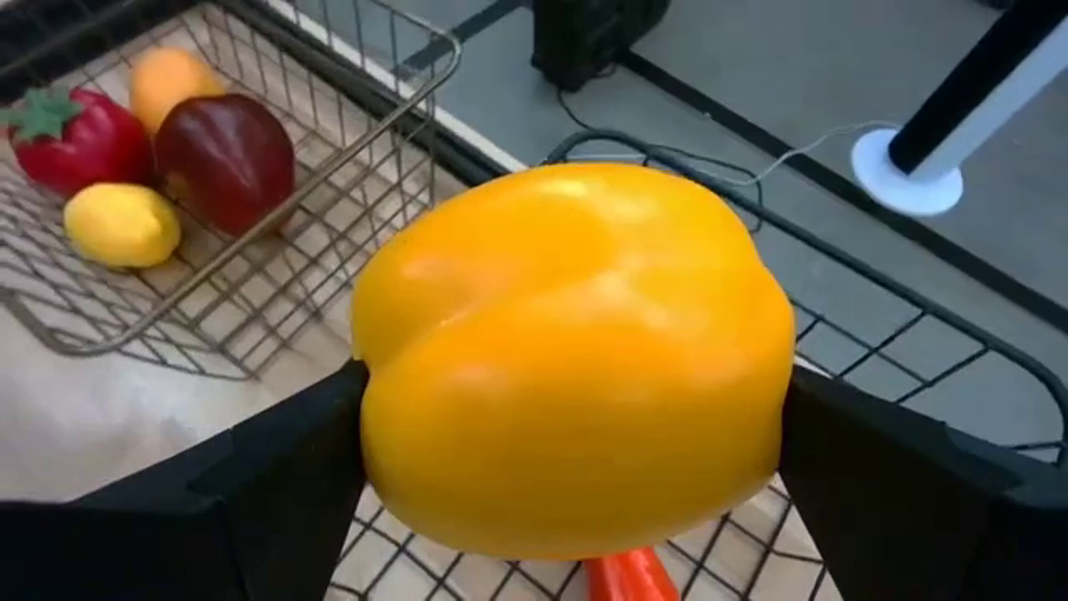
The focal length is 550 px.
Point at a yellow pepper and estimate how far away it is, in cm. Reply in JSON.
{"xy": [576, 359], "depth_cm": 8.1}
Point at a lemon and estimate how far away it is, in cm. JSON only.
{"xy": [119, 226], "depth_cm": 31.4}
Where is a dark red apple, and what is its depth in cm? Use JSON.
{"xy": [227, 159], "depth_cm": 31.4}
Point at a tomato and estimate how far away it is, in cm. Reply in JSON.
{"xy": [74, 134], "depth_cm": 32.5}
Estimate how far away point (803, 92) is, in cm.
163.8
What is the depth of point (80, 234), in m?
0.316
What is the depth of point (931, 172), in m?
1.457
